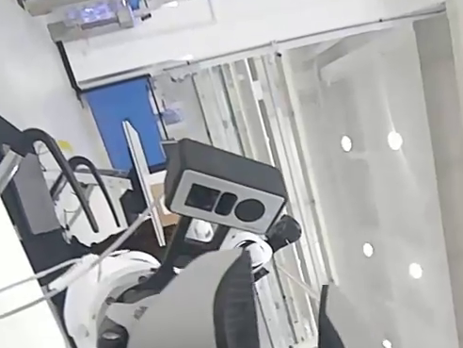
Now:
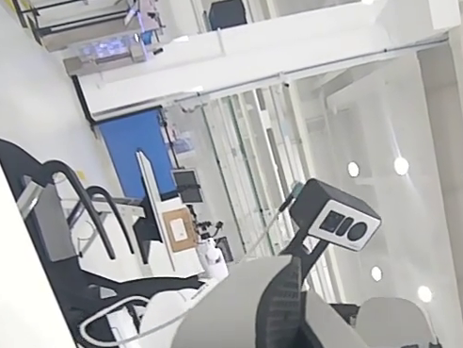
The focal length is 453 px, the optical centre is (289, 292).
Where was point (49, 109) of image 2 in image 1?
[32, 77]
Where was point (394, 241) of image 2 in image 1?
[387, 217]
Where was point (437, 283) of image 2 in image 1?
[427, 260]
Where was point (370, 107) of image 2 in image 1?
[364, 79]
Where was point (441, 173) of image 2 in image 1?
[435, 148]
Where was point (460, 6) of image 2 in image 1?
out of view
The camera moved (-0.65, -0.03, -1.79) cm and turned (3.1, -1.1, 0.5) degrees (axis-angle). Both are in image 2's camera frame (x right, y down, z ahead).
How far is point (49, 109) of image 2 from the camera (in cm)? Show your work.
In image 1: (32, 77)
Lens distortion: too large to triangulate
Estimated depth ≈ 372.9 cm
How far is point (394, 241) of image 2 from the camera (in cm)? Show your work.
In image 1: (387, 217)
Lens distortion: small
Without the rotation = (387, 217) rotated by (-3.1, 1.1, -0.5) degrees = (395, 241)
Shift in x = 395 - 394 = 1 px, too small to triangulate
Estimated depth ≈ 558.4 cm
